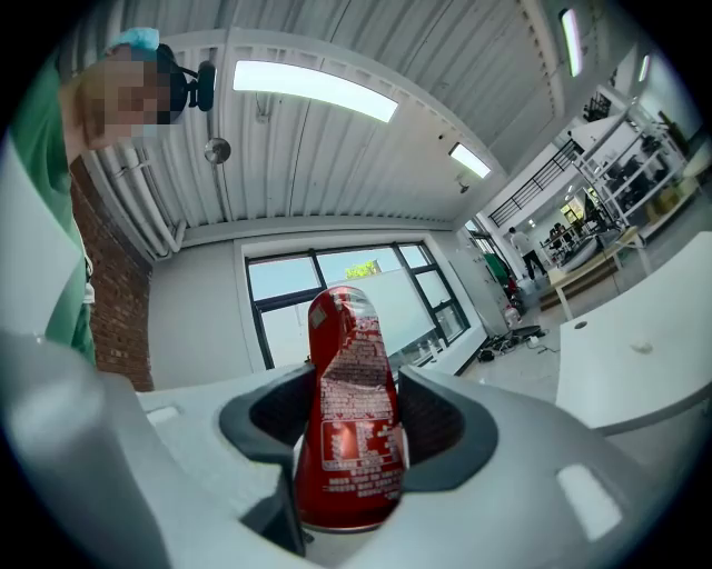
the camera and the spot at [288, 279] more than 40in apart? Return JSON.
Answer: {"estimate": true}
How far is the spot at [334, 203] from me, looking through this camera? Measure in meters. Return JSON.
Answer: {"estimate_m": 2.192}
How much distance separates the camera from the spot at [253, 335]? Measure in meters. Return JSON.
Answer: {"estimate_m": 1.417}
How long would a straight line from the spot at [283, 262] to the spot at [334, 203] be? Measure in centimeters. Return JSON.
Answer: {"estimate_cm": 108.8}
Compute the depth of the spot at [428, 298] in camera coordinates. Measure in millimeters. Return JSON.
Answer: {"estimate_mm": 3014}
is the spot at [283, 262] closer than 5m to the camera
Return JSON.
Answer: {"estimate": true}
